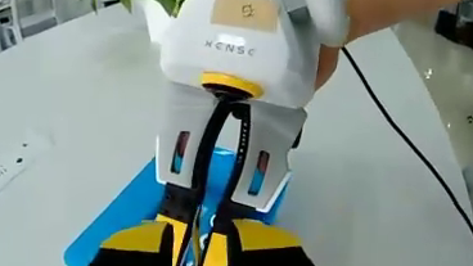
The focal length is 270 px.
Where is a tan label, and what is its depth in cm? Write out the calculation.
Position in the image: (234, 9)
Opposite edges: (213, 7), (278, 17)
Size in the image = sqrt((278 - 213)^2 + (17 - 7)^2) = 66 px
Real size ≈ 2.5 cm
Distance from the camera = focal length * real size / size in the image = 270 * 2.5 / 66 = 10.2 cm
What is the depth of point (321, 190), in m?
0.262
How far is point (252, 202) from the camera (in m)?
0.147
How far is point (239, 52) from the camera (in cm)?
9.4
